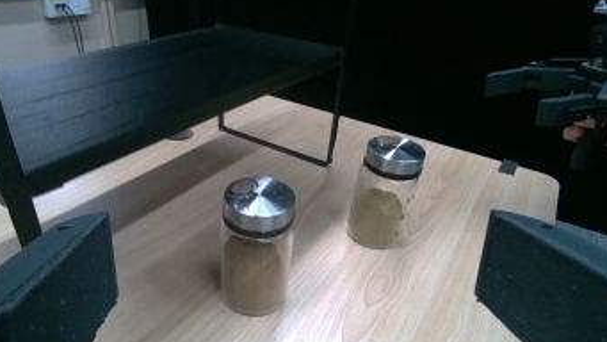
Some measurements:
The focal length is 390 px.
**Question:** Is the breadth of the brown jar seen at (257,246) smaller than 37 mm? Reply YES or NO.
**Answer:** NO

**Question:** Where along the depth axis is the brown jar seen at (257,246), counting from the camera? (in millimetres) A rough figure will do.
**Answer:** around 361 mm

